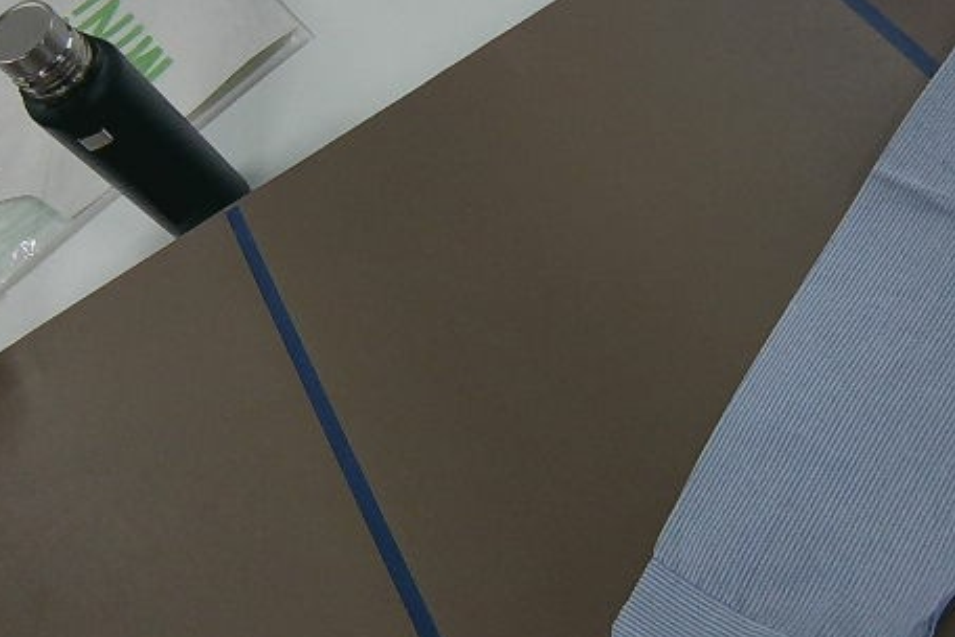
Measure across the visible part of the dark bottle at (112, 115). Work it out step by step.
Real span ≈ 7.1 cm
Endpoints: (74, 154), (148, 80)
Span in pixels = √((148 − 74)² + (154 − 80)²) = 105 px
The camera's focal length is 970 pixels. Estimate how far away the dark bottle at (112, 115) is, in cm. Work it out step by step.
Distance = focal length × real span / span in pixels = 970 × 7.1 / 105 = 65.6 cm
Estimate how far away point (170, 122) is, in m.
0.699
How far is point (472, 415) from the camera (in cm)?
54.0
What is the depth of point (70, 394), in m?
0.616
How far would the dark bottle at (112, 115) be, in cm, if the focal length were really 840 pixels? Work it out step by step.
Distance = focal length × real span / span in pixels = 840 × 7.1 / 105 = 56.8 cm
